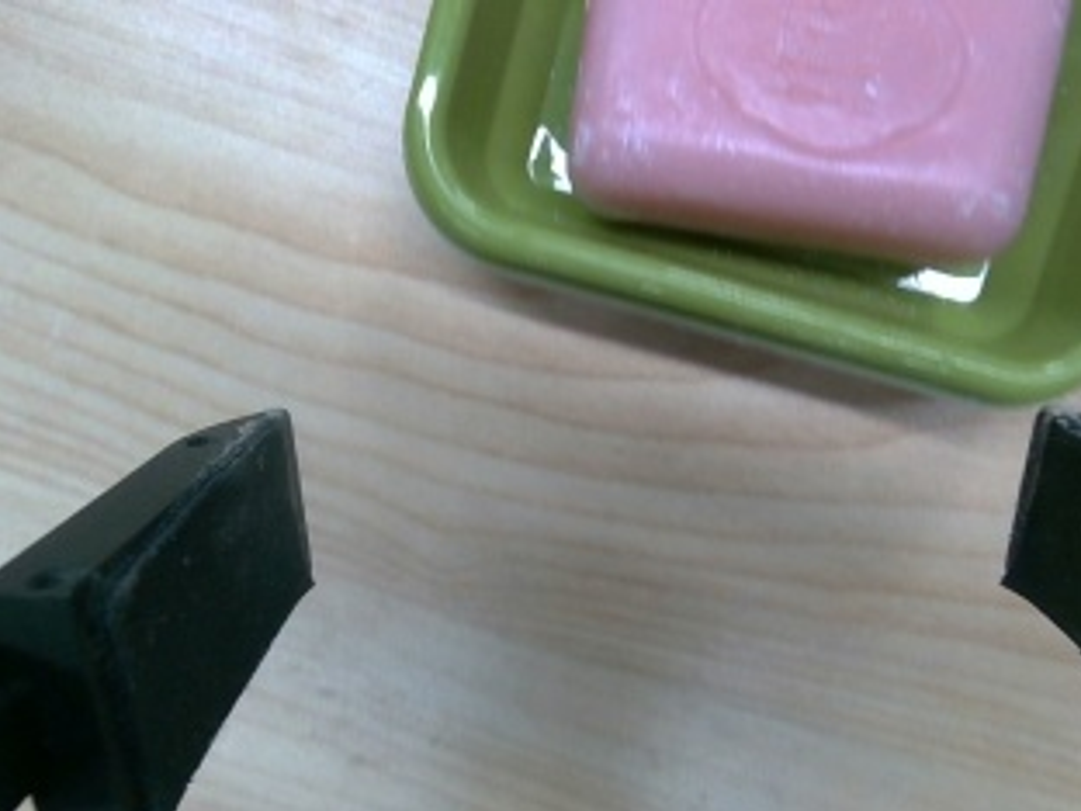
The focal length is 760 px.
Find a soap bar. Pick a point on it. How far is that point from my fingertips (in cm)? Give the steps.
Where the fingertips would meet: at (675, 459), depth ≈ 11.2 cm
Soap bar: at (815, 102), depth ≈ 11.5 cm
Ahead = object depth − fingertip depth = 11.5 − 11.2 = 0.3 cm
Right of the fingertips ≈ 2.2 cm
Down from the fingertips ≈ -5.4 cm
Total distance = √(ahead² + right² + down²) = √(0.3² + 2.2² + (-5.4)²) = 5.8 cm
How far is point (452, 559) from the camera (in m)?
0.16
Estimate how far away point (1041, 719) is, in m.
0.16
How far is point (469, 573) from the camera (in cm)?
16.1
